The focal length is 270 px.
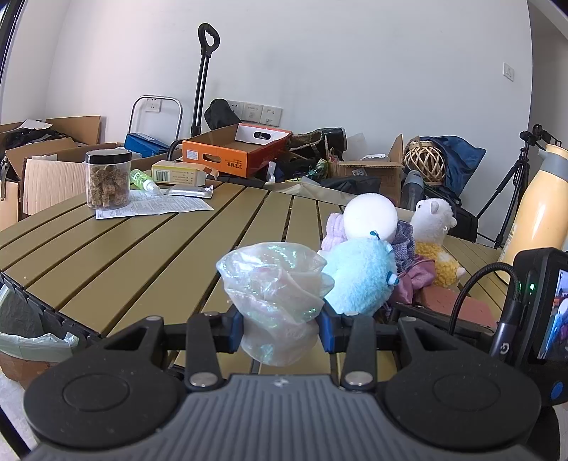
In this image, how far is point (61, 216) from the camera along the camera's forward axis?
0.32 m

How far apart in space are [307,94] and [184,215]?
92.2cm

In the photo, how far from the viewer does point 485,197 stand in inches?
44.41

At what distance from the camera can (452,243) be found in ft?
1.89

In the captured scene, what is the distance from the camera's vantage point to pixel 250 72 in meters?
1.03

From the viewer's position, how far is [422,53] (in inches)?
36.21

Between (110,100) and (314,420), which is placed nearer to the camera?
(314,420)

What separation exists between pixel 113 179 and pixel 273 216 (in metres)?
0.30

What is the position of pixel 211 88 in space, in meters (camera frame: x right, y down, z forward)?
(-0.334, -0.696, 1.067)

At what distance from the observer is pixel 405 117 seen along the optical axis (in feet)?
3.46

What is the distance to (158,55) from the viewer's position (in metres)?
1.00

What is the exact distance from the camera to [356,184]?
2.238 ft

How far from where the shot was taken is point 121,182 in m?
0.38

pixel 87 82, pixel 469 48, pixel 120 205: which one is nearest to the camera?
pixel 120 205

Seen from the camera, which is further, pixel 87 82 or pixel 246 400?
pixel 87 82

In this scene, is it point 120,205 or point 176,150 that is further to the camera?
point 176,150

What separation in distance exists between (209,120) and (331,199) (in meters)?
0.72

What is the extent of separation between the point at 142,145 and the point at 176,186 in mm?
700

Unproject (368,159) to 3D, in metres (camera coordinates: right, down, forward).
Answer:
(0.336, -0.303, 0.971)

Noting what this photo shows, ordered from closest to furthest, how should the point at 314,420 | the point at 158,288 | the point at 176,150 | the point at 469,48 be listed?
the point at 314,420 < the point at 158,288 < the point at 176,150 < the point at 469,48

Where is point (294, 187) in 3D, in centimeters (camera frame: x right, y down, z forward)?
(3.0, -12.9, 68.5)

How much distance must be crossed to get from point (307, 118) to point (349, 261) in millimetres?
1031

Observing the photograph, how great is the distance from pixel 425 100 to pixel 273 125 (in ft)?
2.45
